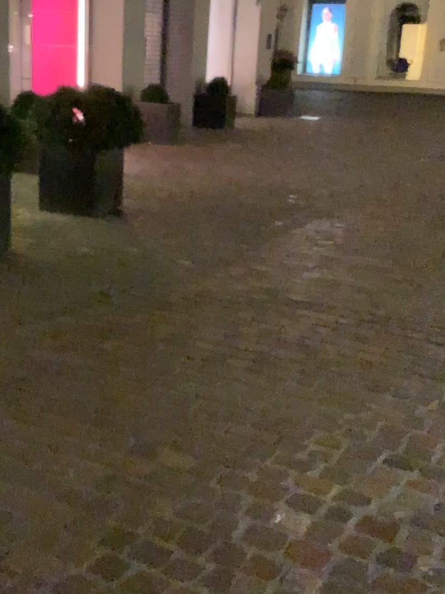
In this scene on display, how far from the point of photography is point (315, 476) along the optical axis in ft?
9.15

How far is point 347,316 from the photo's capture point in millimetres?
4345

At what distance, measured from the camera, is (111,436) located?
2.97 metres

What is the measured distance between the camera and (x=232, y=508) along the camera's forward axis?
2565mm

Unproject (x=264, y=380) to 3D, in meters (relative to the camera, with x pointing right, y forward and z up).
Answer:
(0.17, 3.53, -0.34)

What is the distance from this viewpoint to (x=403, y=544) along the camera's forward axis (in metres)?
2.45

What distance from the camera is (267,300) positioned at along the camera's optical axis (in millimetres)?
4539

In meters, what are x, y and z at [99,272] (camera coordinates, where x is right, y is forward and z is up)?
(-0.71, 4.93, 0.14)

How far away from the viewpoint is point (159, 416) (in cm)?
315

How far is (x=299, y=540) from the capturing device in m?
2.44

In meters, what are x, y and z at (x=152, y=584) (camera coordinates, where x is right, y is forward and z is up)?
(-0.18, 2.19, -0.73)

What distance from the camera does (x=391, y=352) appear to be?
3.91 metres
